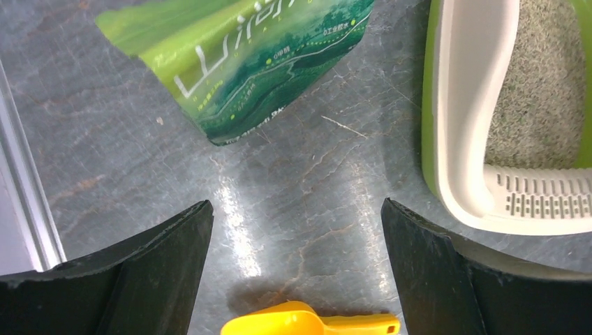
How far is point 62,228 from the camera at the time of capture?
35.7 centimetres

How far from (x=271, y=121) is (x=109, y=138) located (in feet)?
0.644

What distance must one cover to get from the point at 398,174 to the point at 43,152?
17.39 inches

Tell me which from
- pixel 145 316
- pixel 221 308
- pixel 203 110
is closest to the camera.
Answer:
pixel 145 316

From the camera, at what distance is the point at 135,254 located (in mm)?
82

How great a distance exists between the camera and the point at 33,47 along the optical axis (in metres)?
0.345

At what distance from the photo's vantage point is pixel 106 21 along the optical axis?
0.209 m

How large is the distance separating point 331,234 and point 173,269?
0.318 m

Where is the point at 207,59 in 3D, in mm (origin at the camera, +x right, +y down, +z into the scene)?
(-56, -65, 180)

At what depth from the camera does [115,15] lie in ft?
0.701

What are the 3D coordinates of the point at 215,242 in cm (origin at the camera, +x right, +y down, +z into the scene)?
(-10.9, 9.5, 38.3)

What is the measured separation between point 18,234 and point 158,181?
16.7 cm

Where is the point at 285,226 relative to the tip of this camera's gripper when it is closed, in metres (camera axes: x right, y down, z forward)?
(-0.019, 0.058, 0.245)

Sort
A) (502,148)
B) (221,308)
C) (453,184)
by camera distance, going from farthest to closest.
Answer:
(502,148), (221,308), (453,184)

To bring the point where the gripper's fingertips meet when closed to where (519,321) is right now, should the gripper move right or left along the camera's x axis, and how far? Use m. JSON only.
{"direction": "right", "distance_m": 0.045}

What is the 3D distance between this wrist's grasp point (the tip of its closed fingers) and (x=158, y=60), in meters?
0.103

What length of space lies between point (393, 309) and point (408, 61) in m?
0.344

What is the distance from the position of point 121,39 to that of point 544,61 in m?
0.509

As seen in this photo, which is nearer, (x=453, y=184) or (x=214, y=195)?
(x=453, y=184)

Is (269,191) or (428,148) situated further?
(269,191)

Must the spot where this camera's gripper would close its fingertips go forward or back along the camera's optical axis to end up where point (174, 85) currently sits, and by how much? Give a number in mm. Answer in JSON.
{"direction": "forward", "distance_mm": 22}

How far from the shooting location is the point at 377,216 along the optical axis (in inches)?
16.20

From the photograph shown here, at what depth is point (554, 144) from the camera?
1.369 ft

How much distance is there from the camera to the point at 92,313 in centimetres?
6.2

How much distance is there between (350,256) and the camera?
1.341 ft

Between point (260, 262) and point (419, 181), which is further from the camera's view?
point (419, 181)

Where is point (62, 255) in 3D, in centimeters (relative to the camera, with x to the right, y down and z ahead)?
(-28.6, 10.5, 35.8)
